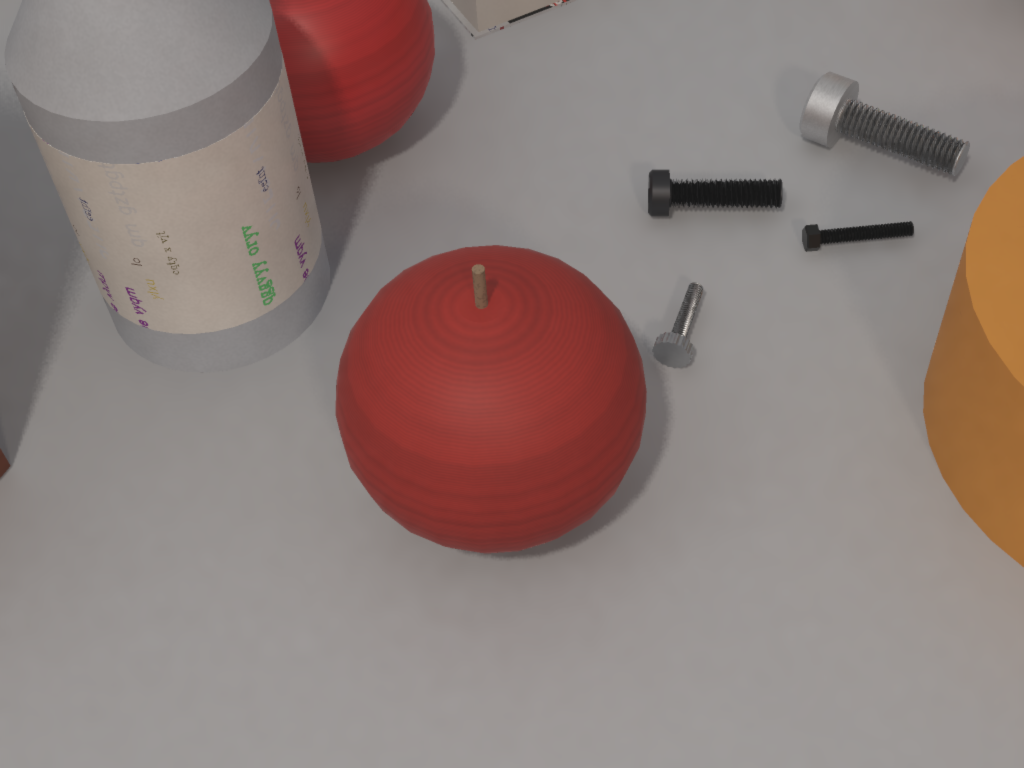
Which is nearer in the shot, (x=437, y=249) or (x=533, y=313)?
(x=533, y=313)

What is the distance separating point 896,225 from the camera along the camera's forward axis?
35.6cm

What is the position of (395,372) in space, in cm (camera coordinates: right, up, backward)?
(-2.3, 0.2, -26.9)

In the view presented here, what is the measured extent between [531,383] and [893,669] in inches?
3.87

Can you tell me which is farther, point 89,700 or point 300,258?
point 300,258

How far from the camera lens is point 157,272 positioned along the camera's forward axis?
0.315 metres

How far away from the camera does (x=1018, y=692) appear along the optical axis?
28.1 centimetres

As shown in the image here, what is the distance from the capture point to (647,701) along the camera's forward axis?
0.284 m

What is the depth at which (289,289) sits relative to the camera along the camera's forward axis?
336 millimetres

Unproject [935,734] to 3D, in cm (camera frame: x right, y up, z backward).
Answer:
(8.5, -7.0, -27.6)

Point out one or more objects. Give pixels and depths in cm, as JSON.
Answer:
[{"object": "bolt", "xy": [676, 340], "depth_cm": 33.0}]

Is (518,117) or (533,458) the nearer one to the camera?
(533,458)

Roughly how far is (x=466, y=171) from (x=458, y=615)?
13.9 centimetres

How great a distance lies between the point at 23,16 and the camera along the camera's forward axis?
0.285m

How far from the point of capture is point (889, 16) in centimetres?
41.7

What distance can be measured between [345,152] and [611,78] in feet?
0.286

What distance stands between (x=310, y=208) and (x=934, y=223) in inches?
6.42

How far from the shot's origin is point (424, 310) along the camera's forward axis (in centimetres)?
27.3
